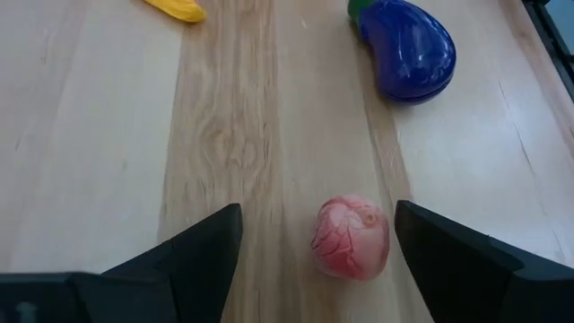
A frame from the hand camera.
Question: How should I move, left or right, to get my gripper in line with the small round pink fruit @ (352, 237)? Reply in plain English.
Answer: To bring the tool in line with the small round pink fruit @ (352, 237), nudge it right.

